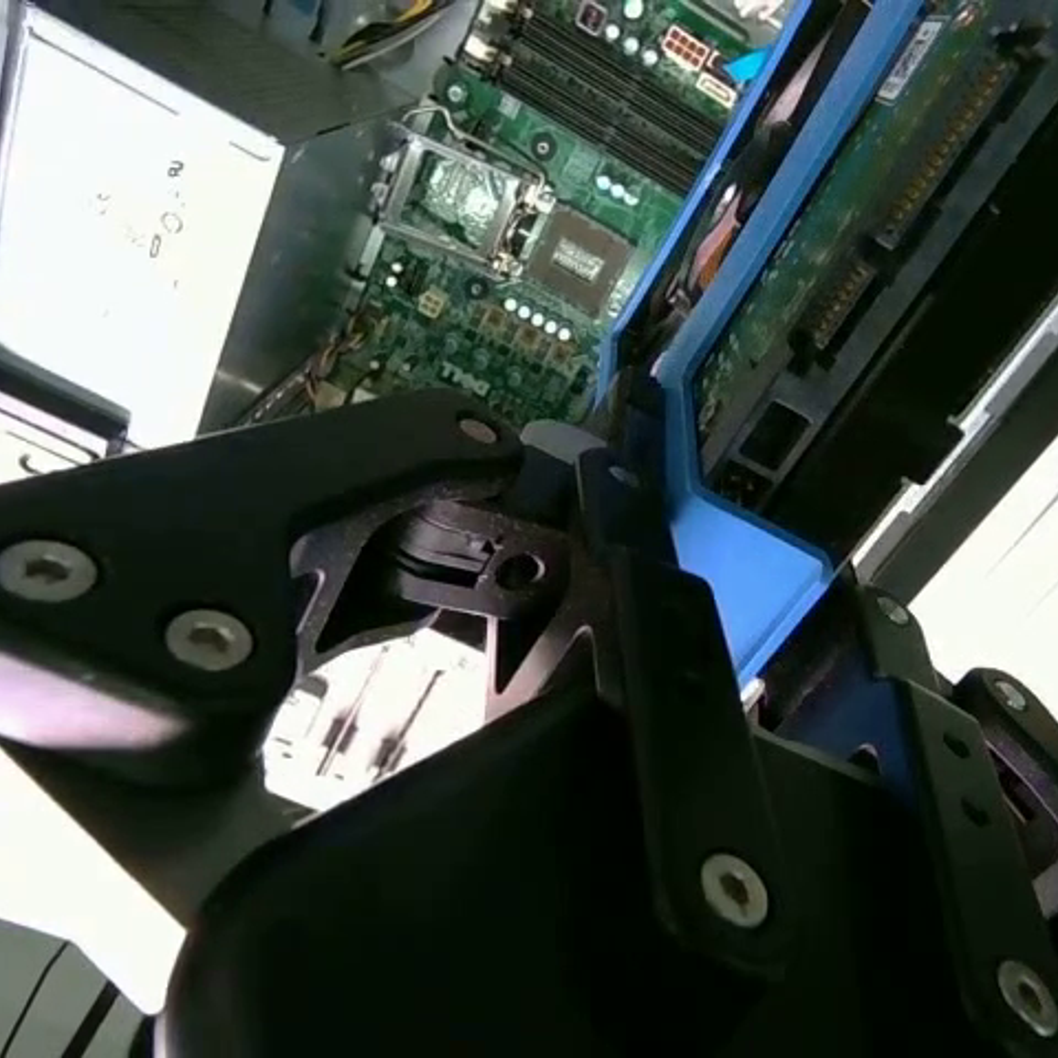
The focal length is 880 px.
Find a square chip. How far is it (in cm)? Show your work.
Location: (580, 258)
Opposite edges: (539, 241), (616, 279)
Apparent size = sqrt((616 - 539)^2 + (279 - 241)^2) = 86 px
Physical size ≈ 4.1 cm
Distance from the camera = focal length * physical size / apparent size = 880 * 4.1 / 86 = 42.0 cm
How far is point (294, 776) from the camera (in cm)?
62.8
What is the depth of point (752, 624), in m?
0.134
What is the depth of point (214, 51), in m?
0.303
